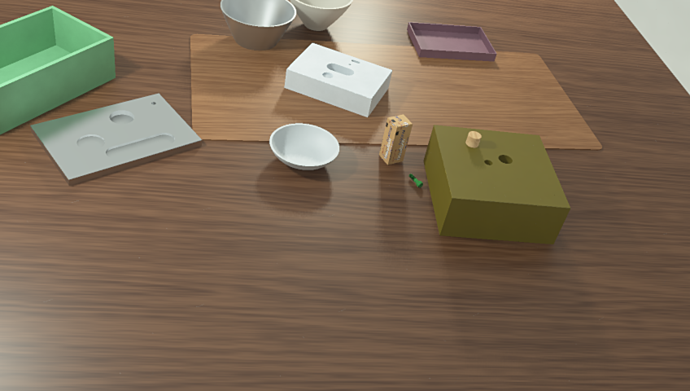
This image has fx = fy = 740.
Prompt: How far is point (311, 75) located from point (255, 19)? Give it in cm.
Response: 23.1

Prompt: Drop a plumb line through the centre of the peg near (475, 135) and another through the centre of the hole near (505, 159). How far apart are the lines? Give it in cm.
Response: 5.4

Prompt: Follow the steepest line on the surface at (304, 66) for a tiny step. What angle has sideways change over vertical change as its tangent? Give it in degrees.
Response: 90

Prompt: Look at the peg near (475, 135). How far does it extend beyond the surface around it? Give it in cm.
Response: 1.6

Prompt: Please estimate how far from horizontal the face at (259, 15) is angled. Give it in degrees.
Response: 65

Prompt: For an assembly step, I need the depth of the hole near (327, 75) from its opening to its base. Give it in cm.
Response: 0.4

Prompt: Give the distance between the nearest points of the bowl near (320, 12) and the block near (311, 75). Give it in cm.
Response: 8.0

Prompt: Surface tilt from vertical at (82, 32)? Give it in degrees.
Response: 0

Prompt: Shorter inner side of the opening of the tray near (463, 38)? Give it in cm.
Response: 10.2

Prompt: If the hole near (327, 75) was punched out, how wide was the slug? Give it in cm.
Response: 1.8

